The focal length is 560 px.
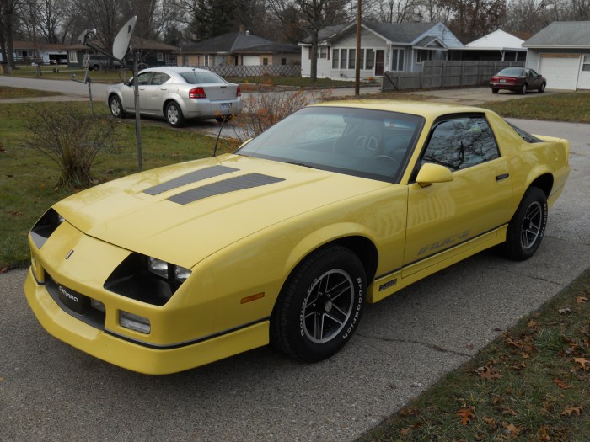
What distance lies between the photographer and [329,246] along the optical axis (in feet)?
10.8

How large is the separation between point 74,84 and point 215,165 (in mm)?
32714

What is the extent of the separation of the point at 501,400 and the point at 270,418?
4.19ft

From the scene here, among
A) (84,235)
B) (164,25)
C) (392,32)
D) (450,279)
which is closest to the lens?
(84,235)

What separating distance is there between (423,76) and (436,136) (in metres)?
32.3

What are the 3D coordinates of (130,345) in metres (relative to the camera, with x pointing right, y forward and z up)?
(-0.81, 2.74, -0.61)

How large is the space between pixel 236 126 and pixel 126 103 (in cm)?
411

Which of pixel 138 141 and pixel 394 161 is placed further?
pixel 138 141

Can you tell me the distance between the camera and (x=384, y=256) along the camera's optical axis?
11.9 feet

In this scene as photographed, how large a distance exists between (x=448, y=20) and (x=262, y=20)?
2401 centimetres

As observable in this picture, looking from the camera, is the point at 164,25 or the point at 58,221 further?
the point at 164,25

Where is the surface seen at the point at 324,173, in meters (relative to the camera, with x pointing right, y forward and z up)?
(0.20, 3.88, 0.34)

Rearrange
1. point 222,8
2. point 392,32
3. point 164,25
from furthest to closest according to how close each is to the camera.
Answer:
1. point 164,25
2. point 222,8
3. point 392,32

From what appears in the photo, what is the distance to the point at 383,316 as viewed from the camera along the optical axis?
13.4 ft

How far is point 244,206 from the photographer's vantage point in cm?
324

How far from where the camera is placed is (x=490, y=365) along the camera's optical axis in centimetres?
341

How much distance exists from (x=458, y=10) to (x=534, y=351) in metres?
66.5

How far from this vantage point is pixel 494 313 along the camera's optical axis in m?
4.17

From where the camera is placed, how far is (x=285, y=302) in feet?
10.1

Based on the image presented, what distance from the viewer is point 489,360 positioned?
3.47 meters

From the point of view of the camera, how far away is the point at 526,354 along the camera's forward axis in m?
3.55

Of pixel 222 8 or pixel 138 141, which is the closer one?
pixel 138 141

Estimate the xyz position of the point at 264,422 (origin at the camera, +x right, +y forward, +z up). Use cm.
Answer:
(-16, 285, -103)
